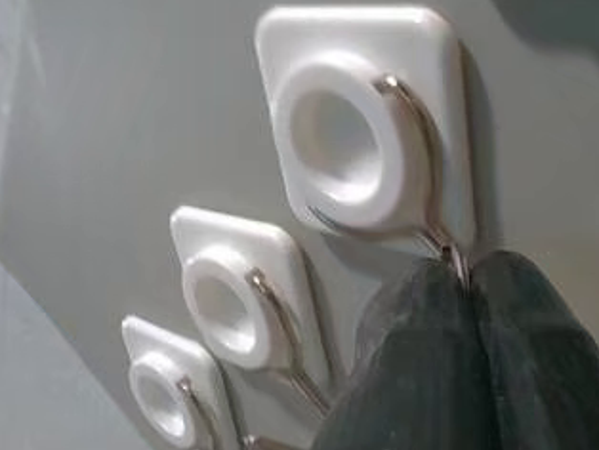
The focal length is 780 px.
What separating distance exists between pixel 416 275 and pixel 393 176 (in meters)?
0.024

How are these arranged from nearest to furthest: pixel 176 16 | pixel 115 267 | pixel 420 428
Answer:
pixel 420 428
pixel 176 16
pixel 115 267

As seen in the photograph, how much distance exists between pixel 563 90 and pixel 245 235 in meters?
0.083

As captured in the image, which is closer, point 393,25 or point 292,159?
point 393,25

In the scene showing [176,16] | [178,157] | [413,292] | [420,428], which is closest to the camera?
[420,428]

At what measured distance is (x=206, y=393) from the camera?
8.16 inches

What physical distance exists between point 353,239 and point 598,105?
0.173ft

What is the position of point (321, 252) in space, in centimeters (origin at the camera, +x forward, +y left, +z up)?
(15.4, -0.5, -0.5)

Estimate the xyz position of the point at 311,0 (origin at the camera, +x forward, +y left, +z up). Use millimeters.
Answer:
(128, -2, 37)

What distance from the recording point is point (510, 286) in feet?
0.290

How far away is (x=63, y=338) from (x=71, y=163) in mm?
88

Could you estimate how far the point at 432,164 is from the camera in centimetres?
11.8

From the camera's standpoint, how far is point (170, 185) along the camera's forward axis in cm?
18.7

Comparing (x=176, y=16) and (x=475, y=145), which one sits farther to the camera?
(x=176, y=16)

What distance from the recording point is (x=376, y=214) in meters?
0.124

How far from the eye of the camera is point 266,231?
16.1 cm

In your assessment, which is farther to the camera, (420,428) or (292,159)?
(292,159)

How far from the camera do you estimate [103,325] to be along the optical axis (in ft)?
0.830

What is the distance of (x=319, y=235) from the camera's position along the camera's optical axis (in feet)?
0.496

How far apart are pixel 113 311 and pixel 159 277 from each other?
3.9 centimetres

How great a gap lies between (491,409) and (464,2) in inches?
2.40

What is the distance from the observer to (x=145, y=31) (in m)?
0.169

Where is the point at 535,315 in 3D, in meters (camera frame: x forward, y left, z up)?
(0.079, -0.025, -0.010)
